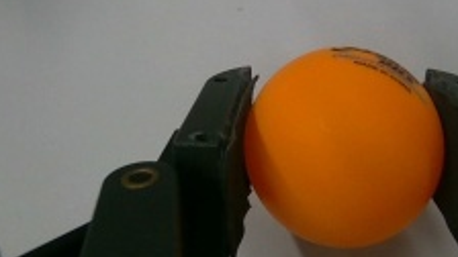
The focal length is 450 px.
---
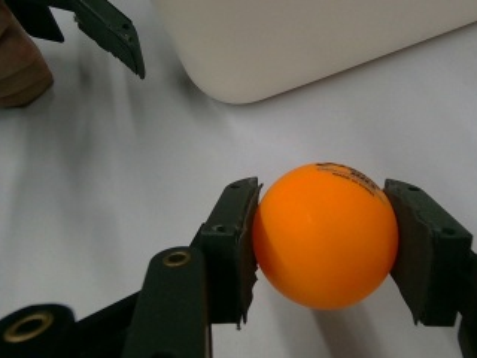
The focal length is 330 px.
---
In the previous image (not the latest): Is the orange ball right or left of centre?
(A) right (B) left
A
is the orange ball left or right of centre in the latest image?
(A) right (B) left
A
